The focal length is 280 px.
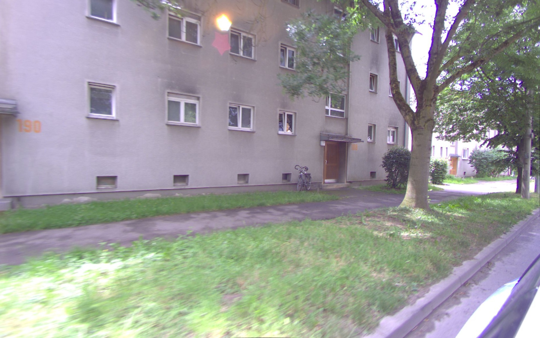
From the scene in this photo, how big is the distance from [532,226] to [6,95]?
45.2 ft

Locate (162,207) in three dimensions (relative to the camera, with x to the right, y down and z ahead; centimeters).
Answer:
(-265, 103, 716)

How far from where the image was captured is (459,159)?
100 ft

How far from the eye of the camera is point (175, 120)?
9709 mm

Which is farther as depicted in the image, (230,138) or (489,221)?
(230,138)

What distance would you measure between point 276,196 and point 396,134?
38.1 ft

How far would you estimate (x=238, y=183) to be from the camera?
11.0m

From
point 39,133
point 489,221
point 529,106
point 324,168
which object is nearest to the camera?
point 489,221

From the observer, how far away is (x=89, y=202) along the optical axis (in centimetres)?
766

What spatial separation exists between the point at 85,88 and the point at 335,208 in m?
9.10

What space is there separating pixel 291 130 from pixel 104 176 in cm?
759

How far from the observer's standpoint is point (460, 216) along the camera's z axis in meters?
6.73

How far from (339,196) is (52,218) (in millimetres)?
8849

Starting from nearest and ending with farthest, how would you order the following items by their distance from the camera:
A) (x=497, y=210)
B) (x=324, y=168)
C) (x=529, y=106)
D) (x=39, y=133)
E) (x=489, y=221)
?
1. (x=489, y=221)
2. (x=39, y=133)
3. (x=497, y=210)
4. (x=529, y=106)
5. (x=324, y=168)

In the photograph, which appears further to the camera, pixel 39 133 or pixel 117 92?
pixel 117 92

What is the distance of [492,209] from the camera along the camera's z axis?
8348 mm

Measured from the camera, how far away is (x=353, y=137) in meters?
14.0

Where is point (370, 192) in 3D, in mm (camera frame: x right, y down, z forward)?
(4677, 1137, 12556)

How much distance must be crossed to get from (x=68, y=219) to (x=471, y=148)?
38.5 meters

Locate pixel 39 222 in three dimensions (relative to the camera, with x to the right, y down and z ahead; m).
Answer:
(-4.55, 1.09, 5.60)

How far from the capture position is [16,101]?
7.17 m

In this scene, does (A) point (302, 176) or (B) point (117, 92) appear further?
(A) point (302, 176)

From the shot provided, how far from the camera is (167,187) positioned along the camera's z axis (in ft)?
31.1
